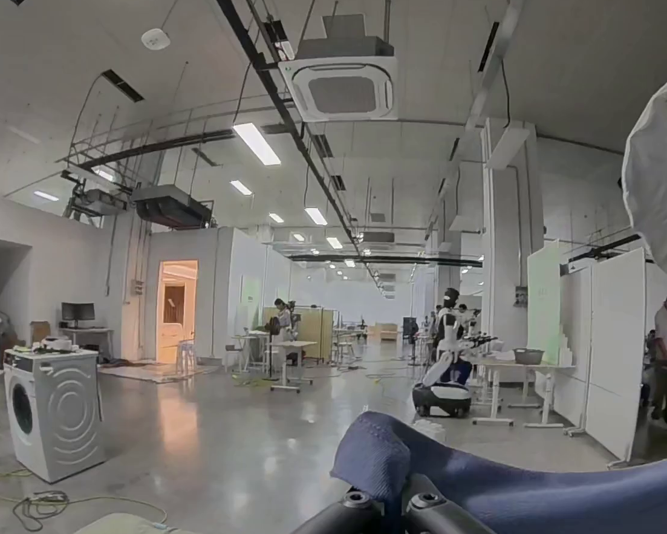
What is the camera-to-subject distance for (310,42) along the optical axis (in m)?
2.82

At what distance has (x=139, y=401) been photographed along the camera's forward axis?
3981 mm

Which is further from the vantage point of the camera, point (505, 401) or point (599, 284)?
point (505, 401)

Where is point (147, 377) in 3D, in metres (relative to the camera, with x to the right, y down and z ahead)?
(-3.287, 1.741, 5.287)

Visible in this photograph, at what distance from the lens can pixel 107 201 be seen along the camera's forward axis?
6.41 meters

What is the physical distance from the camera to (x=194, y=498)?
172.8 centimetres

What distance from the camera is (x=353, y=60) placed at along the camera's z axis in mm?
2675

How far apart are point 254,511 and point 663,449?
3.61 metres

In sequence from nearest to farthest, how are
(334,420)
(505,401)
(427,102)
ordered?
1. (334,420)
2. (505,401)
3. (427,102)

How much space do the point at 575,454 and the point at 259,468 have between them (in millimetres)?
2694

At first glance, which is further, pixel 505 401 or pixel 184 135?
pixel 184 135

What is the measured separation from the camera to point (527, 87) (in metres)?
4.69

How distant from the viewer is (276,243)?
8.16 metres

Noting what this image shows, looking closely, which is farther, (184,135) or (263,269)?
(263,269)

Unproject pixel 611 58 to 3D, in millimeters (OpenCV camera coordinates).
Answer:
(3788, -3352, 3368)

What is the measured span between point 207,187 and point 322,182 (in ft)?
10.07

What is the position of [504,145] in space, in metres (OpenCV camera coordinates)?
(2.172, -1.698, 4.046)

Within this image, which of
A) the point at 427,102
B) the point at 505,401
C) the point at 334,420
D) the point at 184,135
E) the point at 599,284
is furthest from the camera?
the point at 184,135

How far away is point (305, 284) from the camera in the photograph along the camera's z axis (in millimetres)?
7788

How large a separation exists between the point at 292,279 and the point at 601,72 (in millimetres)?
7253

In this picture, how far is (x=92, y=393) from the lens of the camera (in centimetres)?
201.5

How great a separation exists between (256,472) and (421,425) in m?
1.55

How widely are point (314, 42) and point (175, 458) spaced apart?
374.6 cm
